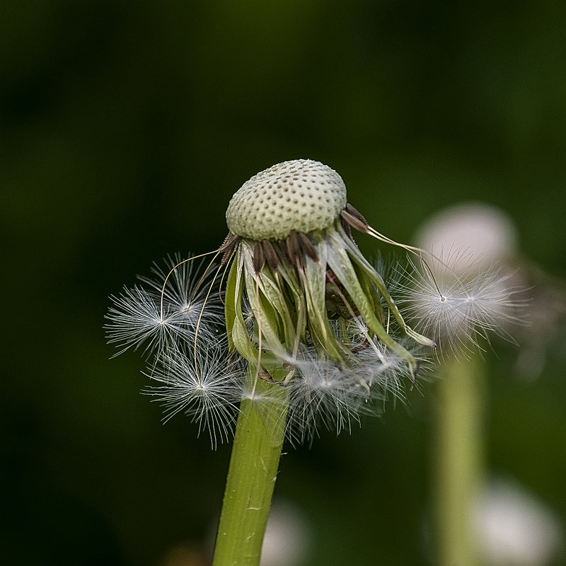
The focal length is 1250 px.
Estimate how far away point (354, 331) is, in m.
0.116
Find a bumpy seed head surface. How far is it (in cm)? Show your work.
Position in the image: (286, 200)
Endpoints: (226, 218), (344, 185)
Size in pixels = sqrt((344 - 226)**2 + (218 - 185)**2) = 123 px
True size ~ 1.1 cm
Depth = focal length * true size / size in pixels = 1250 * 1.1 / 123 = 11.2 cm
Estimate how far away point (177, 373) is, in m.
0.125
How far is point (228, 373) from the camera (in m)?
0.117
